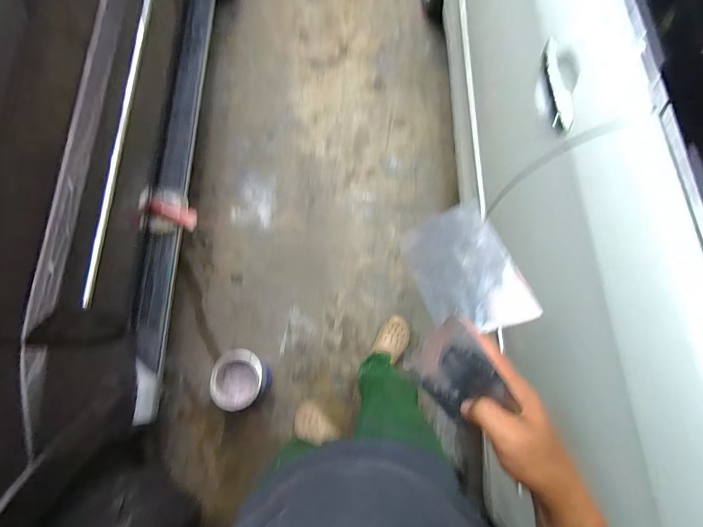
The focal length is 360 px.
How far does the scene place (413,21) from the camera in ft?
6.69

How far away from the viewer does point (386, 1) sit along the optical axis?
2106 millimetres

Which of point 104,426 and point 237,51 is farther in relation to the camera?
point 237,51

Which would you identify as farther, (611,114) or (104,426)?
(104,426)

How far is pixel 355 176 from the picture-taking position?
1.69 metres

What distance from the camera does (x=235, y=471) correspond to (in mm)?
1307

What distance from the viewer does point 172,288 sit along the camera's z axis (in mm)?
1148

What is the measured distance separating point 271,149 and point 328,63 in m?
0.60

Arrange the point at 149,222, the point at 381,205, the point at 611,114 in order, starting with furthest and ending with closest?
the point at 381,205
the point at 149,222
the point at 611,114

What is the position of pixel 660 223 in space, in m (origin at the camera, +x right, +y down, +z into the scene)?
(0.488, -0.064, 0.577)

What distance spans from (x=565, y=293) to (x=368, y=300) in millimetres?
866

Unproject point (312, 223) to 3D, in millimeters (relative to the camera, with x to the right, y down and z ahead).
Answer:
(-172, -178, 1616)

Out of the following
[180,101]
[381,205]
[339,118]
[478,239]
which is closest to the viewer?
[478,239]

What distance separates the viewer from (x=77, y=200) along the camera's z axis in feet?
2.59

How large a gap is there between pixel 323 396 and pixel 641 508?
40.81 inches

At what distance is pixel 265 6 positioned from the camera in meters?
1.96

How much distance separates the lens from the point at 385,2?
2.10 m

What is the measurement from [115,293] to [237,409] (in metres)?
0.52

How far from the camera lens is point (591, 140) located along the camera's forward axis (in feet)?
2.22

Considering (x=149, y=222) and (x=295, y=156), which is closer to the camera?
(x=149, y=222)

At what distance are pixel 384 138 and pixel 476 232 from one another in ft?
4.85

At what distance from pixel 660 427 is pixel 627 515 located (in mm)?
146

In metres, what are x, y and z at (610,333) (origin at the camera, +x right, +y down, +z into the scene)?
(0.423, 0.114, 0.596)
